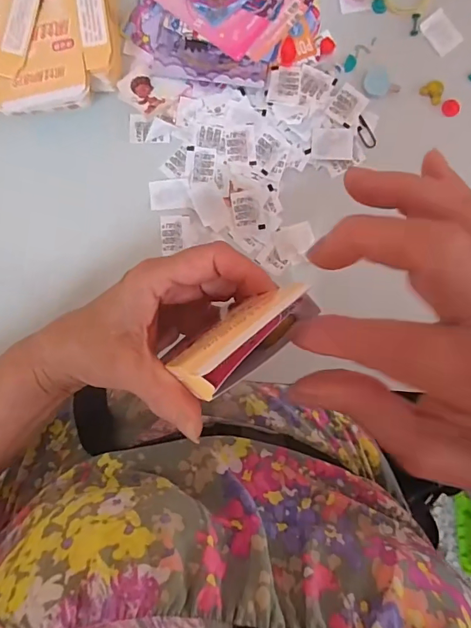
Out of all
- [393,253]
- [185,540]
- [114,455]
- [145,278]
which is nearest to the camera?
[393,253]

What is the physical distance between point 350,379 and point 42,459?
24.0cm

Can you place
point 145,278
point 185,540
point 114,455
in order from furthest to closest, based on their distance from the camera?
1. point 114,455
2. point 145,278
3. point 185,540

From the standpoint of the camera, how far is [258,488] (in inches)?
10.10

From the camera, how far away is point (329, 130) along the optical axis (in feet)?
1.042

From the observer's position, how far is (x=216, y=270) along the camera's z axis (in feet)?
0.744

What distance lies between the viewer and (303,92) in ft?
1.026

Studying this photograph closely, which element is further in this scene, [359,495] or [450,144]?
[450,144]

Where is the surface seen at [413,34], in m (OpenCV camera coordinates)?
(0.141, -0.221, 0.320)

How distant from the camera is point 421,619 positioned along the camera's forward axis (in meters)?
0.200

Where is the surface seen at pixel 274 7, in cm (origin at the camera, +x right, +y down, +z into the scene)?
(3.0, -23.6, 31.3)

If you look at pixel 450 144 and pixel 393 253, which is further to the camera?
pixel 450 144

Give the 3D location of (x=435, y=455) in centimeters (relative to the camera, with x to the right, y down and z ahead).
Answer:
(7.6, 5.4, 16.2)

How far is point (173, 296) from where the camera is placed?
238 millimetres

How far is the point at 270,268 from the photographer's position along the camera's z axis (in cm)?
33.3

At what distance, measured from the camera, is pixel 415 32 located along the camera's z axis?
1.049 feet

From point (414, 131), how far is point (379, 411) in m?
0.256

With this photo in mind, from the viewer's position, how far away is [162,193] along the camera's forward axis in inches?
12.89

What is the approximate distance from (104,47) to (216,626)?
0.334m

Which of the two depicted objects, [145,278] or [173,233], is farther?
[173,233]

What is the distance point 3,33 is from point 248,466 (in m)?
0.330

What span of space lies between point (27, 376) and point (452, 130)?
35.4 centimetres

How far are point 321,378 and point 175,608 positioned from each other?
113 mm
